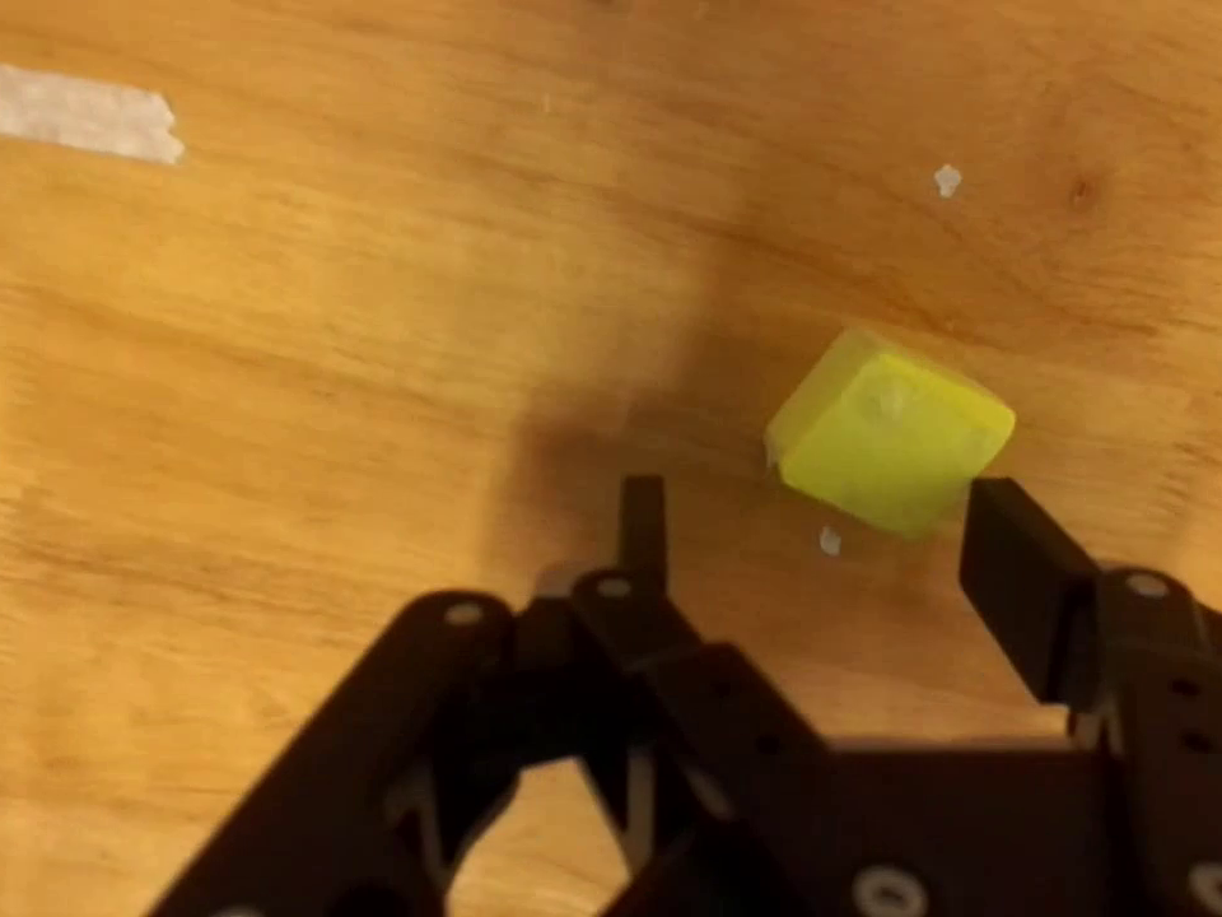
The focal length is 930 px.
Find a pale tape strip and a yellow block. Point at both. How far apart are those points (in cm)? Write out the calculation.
Pale tape strip: at (75, 112), depth ~ 18.8 cm
Yellow block: at (895, 440), depth ~ 17.5 cm
Difference in the image plane ~ 17.4 cm
Depth difference = 18.8 - 17.5 = 1.3 cm
Total distance = sqrt(difference in the image plane**2 + depth difference**2) = sqrt(17.4**2 + 1.3**2) = 17.4 cm
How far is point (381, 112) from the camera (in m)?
0.185
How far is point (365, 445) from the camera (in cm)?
20.4
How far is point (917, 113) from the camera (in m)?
0.179
